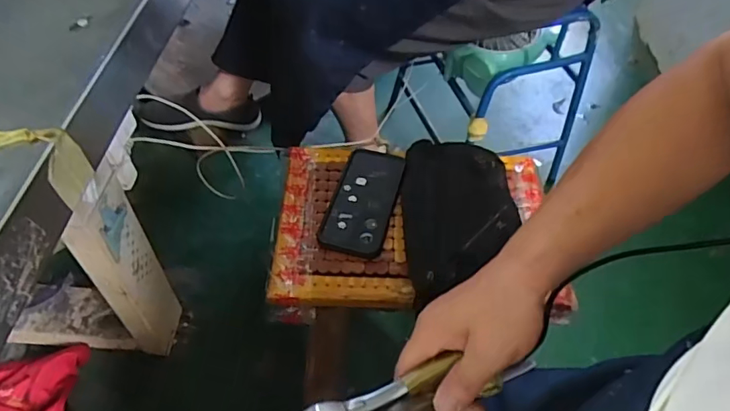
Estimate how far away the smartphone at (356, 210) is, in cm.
66.9
